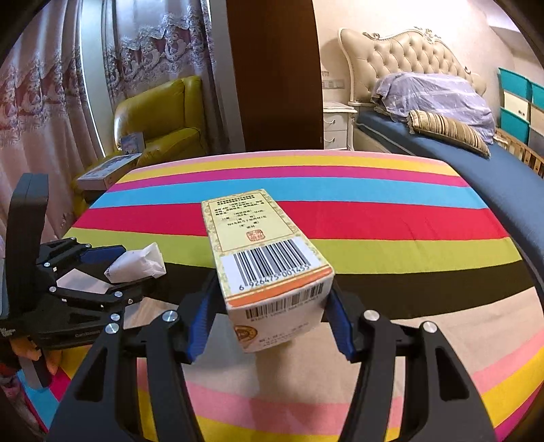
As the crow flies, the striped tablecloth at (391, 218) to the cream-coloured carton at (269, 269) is 188 mm.
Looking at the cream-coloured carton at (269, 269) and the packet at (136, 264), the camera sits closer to the cream-coloured carton.
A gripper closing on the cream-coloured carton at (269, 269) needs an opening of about 50 mm.
